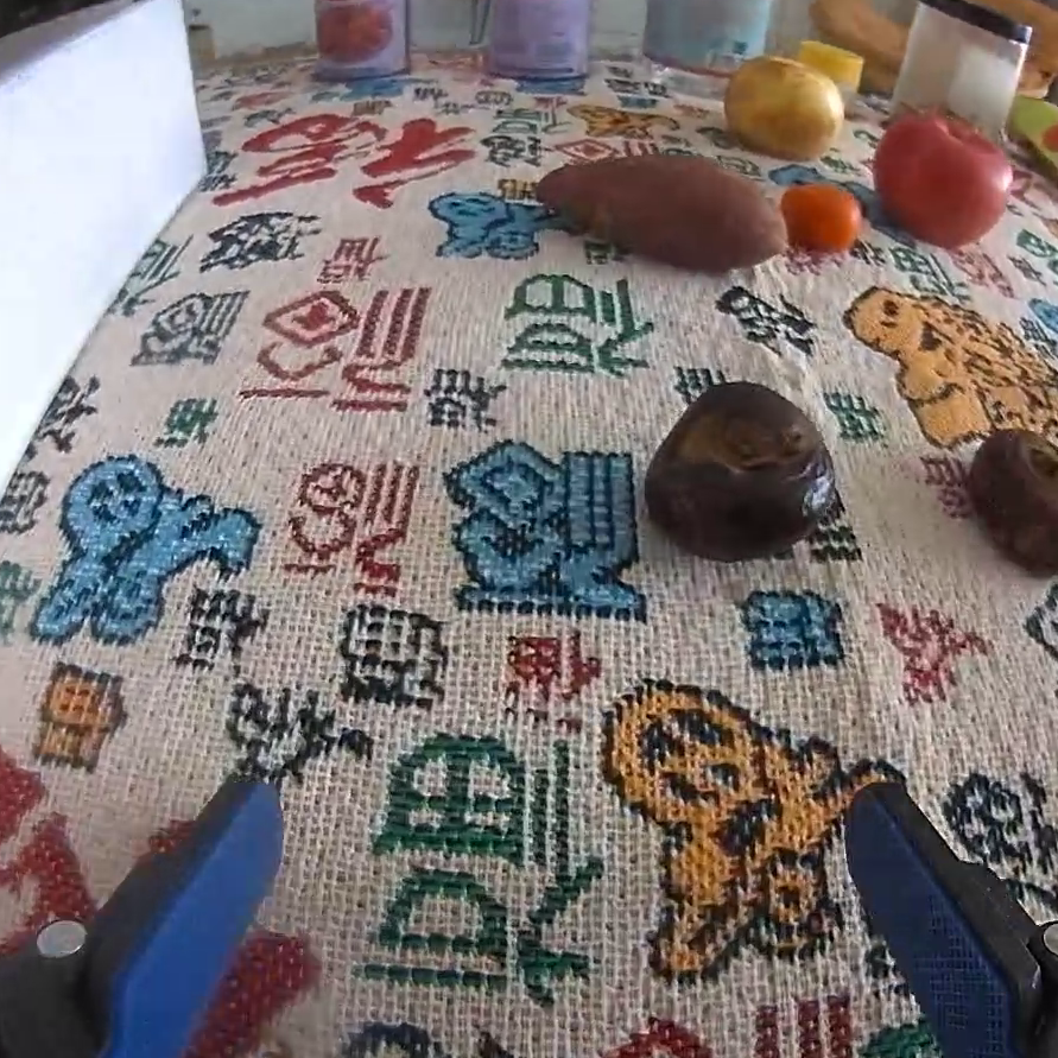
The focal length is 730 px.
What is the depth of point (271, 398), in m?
0.19
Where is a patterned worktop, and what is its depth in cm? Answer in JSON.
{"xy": [451, 458], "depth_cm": 17.7}
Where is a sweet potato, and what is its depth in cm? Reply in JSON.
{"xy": [661, 209], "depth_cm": 22.3}
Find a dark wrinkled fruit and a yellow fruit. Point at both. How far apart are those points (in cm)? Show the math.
Dark wrinkled fruit: pixel (739, 488), depth ≈ 14.6 cm
Yellow fruit: pixel (784, 106), depth ≈ 29.6 cm
Offset in the image plane ≈ 22.9 cm
Depth offset = 29.6 − 14.6 = 15.0 cm
Distance = √(offset in the image plane² + depth offset²) = √(22.9² + 15.0²) = 27.4 cm
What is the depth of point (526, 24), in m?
0.35
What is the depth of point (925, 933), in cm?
8.1
